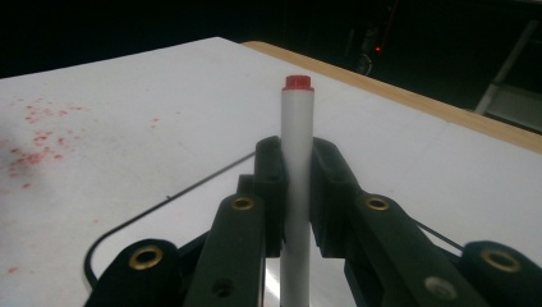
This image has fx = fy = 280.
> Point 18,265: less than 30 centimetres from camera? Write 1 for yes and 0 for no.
1
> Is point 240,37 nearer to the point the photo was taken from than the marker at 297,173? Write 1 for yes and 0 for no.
0
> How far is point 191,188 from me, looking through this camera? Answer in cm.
19.5 centimetres
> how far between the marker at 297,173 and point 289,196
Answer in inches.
0.3 inches
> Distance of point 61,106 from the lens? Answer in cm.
27.3 centimetres
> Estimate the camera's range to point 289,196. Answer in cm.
9.6 centimetres
